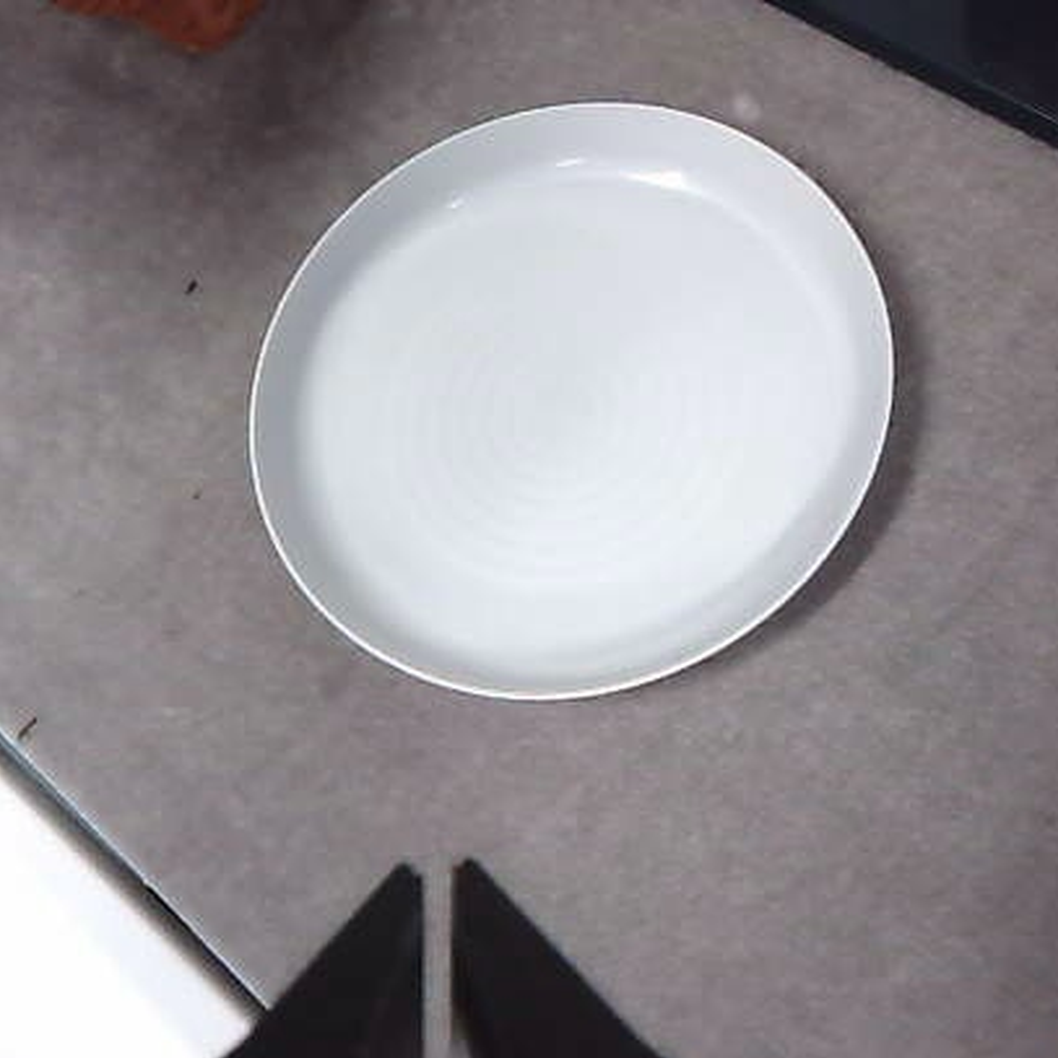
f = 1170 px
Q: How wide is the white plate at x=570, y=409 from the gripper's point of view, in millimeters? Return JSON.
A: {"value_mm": 186}
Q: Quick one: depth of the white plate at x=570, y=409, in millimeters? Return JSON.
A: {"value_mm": 351}
